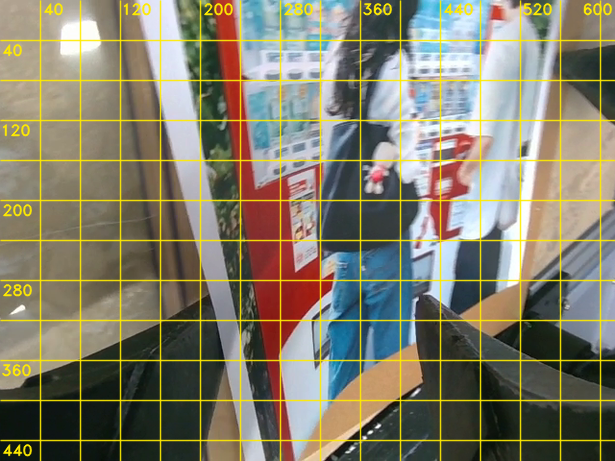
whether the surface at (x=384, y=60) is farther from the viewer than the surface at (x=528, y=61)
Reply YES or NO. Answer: NO
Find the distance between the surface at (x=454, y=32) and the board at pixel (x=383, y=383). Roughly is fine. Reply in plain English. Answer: A string stretched from the surface at (x=454, y=32) to the board at pixel (x=383, y=383) would measure 226 millimetres.
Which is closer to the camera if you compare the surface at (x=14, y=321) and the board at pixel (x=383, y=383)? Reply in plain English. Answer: Comparing how far the surface at (x=14, y=321) and the board at pixel (x=383, y=383) are from the camera, the nearer is the surface at (x=14, y=321).
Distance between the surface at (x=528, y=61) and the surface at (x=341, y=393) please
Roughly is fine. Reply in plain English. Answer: The distance from the surface at (x=528, y=61) to the surface at (x=341, y=393) is 249 millimetres.
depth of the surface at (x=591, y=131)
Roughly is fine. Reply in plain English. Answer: Seen from the camera, the surface at (x=591, y=131) lies at a depth of 361 millimetres.
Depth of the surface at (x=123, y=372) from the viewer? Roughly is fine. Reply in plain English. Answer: The estimated depth of the surface at (x=123, y=372) from the camera is 80 millimetres.
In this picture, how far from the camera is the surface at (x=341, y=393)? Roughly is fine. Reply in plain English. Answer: In this image, the depth of the surface at (x=341, y=393) is roughly 251 millimetres.
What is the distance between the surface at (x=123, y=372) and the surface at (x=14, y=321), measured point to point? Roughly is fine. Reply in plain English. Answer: In the real scene, the surface at (x=123, y=372) and the surface at (x=14, y=321) are separated by 89 millimetres, point to point.
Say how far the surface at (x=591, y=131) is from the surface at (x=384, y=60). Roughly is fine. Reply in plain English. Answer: The 3D distance between the surface at (x=591, y=131) and the surface at (x=384, y=60) comes to 284 millimetres.
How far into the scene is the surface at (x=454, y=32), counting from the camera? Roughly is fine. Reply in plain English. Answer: The picture puts the surface at (x=454, y=32) at a depth of 215 millimetres.
